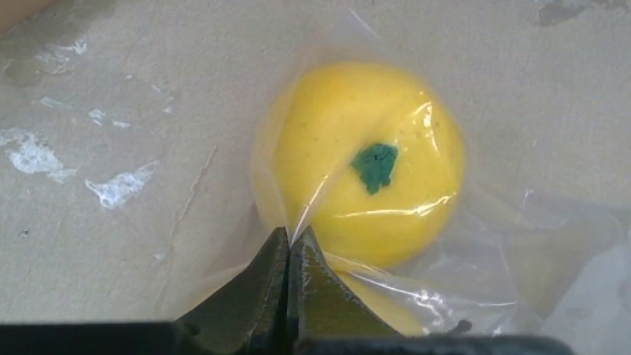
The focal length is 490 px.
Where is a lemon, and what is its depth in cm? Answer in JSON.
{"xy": [362, 165], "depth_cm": 17.4}
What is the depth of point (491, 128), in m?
0.26
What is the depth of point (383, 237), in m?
0.18
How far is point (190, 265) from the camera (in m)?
0.21
